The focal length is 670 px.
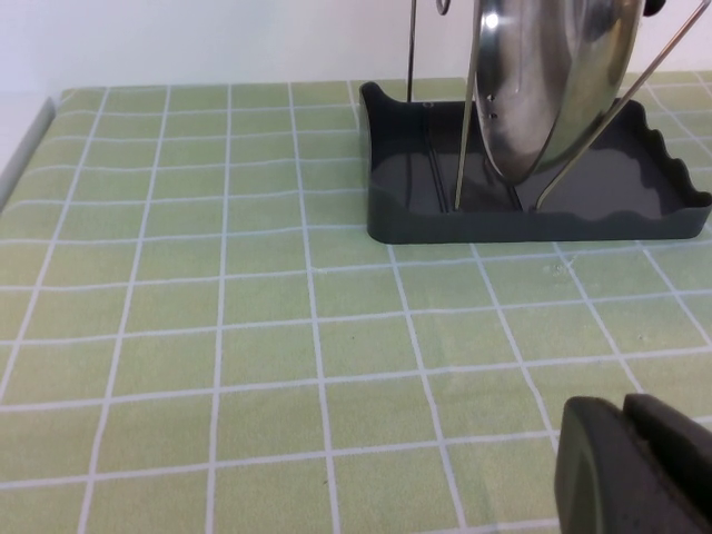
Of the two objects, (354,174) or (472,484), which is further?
(354,174)

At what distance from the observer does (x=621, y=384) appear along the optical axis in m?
0.334

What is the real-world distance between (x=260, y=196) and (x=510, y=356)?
0.698 feet

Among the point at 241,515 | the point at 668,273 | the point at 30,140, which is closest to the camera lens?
the point at 241,515

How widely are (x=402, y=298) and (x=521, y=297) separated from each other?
6.8 cm

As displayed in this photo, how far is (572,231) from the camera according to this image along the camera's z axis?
420mm

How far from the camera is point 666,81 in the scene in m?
0.613

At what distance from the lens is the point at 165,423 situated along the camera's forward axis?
31.8 cm

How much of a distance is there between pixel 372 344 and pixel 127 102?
0.360 metres

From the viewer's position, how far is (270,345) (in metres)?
0.357

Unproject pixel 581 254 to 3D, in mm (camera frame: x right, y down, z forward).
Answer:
(141, -13, 415)

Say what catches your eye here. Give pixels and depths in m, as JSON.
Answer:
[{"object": "rack", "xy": [534, 213], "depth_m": 0.410}]

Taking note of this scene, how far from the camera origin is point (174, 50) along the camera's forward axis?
1.938 feet

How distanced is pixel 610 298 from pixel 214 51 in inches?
15.71

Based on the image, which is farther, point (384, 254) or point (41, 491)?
point (384, 254)

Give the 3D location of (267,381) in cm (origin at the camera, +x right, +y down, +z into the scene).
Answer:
(-4.2, 5.3, 33.8)

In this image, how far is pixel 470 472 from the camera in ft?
0.972

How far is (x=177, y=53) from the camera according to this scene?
23.34 inches
